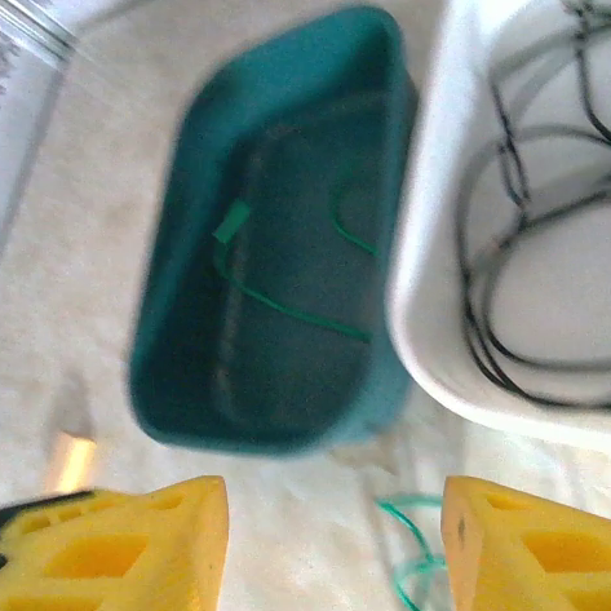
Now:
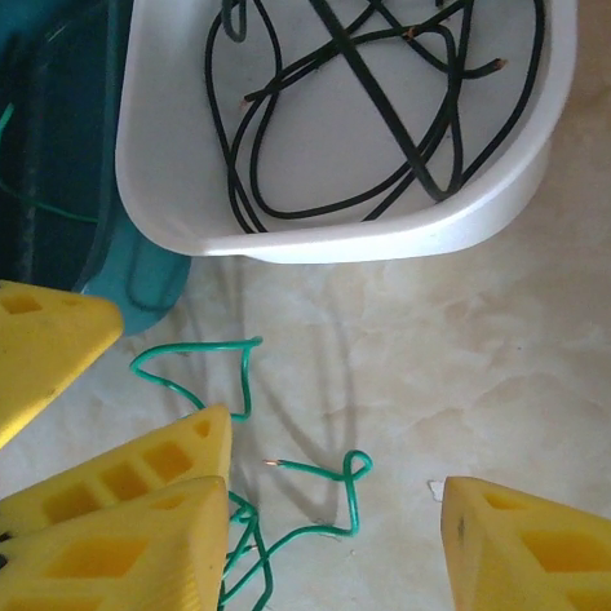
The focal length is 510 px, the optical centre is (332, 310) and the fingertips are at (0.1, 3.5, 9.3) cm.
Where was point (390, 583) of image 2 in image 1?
out of view
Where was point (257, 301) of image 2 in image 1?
[482, 438]
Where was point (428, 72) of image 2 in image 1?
out of view
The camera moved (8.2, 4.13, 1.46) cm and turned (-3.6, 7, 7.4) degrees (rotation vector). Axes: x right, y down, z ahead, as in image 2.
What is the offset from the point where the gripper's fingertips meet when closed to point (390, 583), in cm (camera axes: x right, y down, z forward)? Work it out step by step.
In image 1: out of view, so can't triangulate
Depth by eye ≈ 18.8 cm
Right of the camera = (x − centre x) × depth / focal length = (390 − 332) × 18.8 / 510 = 2.1 cm
Down from the camera = (y − centre y) × depth / focal length = (583 − 310) × 18.8 / 510 = 10.1 cm
Offset = (right, down, depth) − fingertips = (2.1, 10.1, 18.8) − (0.1, 3.5, 9.3) = (2.0, 6.6, 9.5) cm
Is that point where the fingertips would close? no
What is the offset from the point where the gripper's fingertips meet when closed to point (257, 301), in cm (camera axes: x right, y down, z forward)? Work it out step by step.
In image 1: (482, 438)
Lens distortion: small
With the camera's turn undone = (482, 438) rotated by (3.6, -7, -7.4) degrees = (427, 386)
Shift in x = 427 − 257 = 170 px
Pixels from centre = 427 − 332 = 95 px
Depth = (focal length × move right − pixels from centre × move ahead) / shift = (510 × 8.2 − 95 × 1.46) / 170 = (4182 − 138.7) / 170 = 4043.3 / 170 = 23.8 cm
Right of the camera = (x − centre x) × depth / focal length = (257 − 332) × 23.8 / 510 = -3.5 cm
Down from the camera = (y − centre y) × depth / focal length = (301 − 310) × 23.8 / 510 = -0.4 cm
Offset = (right, down, depth) − fingertips = (-3.5, -0.4, 23.8) − (0.1, 3.5, 9.3) = (-3.6, -3.9, 14.5) cm
Is that point where the fingertips would close? no
